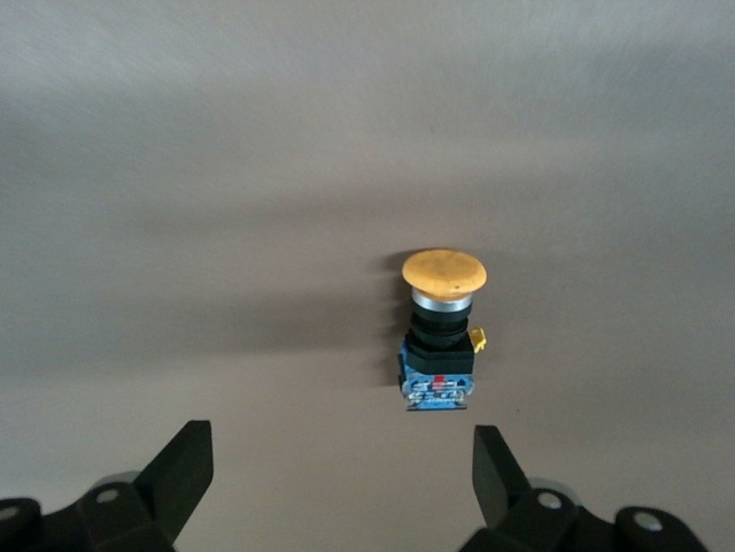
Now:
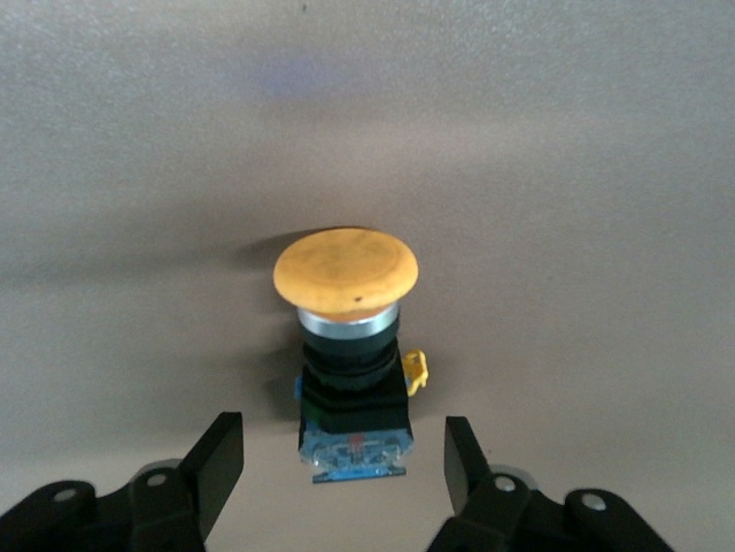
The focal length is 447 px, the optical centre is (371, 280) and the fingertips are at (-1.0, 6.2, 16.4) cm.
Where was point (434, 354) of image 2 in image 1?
[487, 332]
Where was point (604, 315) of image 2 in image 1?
[599, 314]
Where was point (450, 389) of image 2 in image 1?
[495, 358]
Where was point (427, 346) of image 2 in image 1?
[484, 326]
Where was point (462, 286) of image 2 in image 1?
[506, 289]
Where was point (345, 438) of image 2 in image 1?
[433, 378]
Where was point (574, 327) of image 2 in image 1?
[579, 321]
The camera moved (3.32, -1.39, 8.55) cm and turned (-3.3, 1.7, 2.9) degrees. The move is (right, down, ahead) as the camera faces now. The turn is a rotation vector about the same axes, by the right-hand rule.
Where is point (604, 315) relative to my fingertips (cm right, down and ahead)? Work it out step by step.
Match in image 1: (599, 314)
Lens distortion: small
With the camera's turn undone = (599, 314) rotated by (3.3, -1.7, -2.9) degrees = (583, 277)
Parallax in y = 277 - 315 = -38 px
Pixels from centre = 277 - 280 = -3 px
Depth = (focal length × move down - pixels from centre × move ahead) / parallax = (447 × (-1.39) - (-3) × 8.55) / (-38) = (-621.33 - (-25.65)) / (-38) = -595.68 / (-38) = 15.7 cm
Right of the camera = (x - centre x) × depth / focal length = (604 - 371) × 15.7 / 447 = 8.2 cm
Down from the camera = (y - centre y) × depth / focal length = (315 - 280) × 15.7 / 447 = 1.2 cm
Offset = (right, down, depth) - fingertips = (8.2, 1.2, 15.7) - (-1.0, 6.2, 16.4) = (9.2, -5.0, -0.7) cm
Between the fingers? no
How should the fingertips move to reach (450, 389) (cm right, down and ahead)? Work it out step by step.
Match in image 1: (495, 358)
Lens distortion: small
With the camera's turn undone = (495, 358) rotated by (3.3, -1.7, -2.9) degrees = (483, 325)
Parallax in y = 325 - 389 = -64 px
Pixels from centre = 325 - 280 = 45 px
Depth = (focal length × move down - pixels from centre × move ahead) / parallax = (447 × (-1.39) - 45 × 8.55) / (-64) = (-621.33 - 384.75) / (-64) = -1006.08 / (-64) = 15.7 cm
Right of the camera = (x - centre x) × depth / focal length = (450 - 371) × 15.7 / 447 = 2.8 cm
Down from the camera = (y - centre y) × depth / focal length = (389 - 280) × 15.7 / 447 = 3.8 cm
Offset = (right, down, depth) - fingertips = (2.8, 3.8, 15.7) - (-1.0, 6.2, 16.4) = (3.8, -2.4, -0.7) cm
Between the fingers? no
